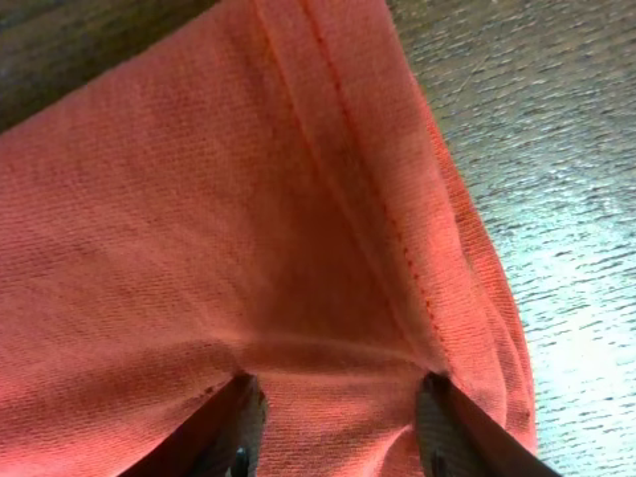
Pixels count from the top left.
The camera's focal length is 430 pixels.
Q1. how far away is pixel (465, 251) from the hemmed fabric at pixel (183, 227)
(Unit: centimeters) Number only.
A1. 5.2

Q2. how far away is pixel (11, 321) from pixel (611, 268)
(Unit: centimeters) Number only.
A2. 12.0

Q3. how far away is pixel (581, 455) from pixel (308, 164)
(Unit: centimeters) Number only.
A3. 10.6

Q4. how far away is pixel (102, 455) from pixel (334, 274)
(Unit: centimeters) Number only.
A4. 7.1

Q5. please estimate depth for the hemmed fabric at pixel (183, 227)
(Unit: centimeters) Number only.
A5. 7.8

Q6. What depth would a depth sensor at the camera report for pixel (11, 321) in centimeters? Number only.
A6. 8.6

